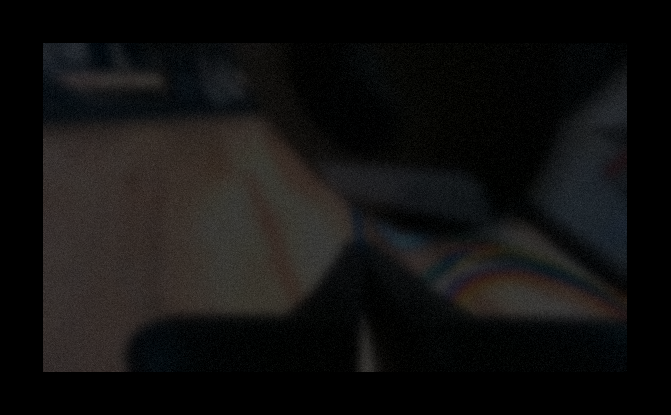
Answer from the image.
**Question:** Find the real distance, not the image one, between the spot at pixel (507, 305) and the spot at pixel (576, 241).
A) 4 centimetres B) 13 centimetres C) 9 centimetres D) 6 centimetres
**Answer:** B

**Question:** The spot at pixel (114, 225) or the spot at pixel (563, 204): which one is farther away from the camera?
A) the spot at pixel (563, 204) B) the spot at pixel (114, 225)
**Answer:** A

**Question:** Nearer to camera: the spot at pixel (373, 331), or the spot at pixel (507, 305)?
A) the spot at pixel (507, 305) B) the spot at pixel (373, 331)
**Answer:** B

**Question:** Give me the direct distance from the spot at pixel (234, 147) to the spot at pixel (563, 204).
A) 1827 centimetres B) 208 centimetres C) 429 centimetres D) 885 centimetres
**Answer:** B

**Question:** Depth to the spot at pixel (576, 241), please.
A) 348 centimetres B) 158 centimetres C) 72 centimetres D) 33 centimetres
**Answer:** D

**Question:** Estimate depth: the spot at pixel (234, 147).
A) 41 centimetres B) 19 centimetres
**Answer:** A

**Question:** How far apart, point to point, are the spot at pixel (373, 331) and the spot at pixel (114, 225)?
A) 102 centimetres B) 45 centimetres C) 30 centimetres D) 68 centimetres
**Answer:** C

